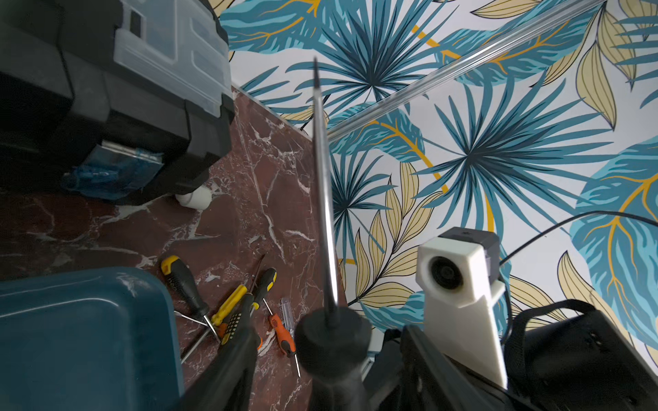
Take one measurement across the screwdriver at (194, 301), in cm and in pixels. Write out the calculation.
Actual size ≈ 13.3 cm
Edges: (167, 257), (219, 340)
Size in the image = √((219 − 167)² + (340 − 257)²) = 98 px
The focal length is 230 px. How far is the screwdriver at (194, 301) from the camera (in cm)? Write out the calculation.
Depth = focal length × actual size / size in the image = 230 × 13.3 / 98 = 31.2 cm
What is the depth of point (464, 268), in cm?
12.4
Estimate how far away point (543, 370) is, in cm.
15.9
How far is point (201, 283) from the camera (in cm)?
34.5
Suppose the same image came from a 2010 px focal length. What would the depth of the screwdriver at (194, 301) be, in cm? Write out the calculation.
Depth = focal length × actual size / size in the image = 2010 × 13.3 / 98 = 272.8 cm
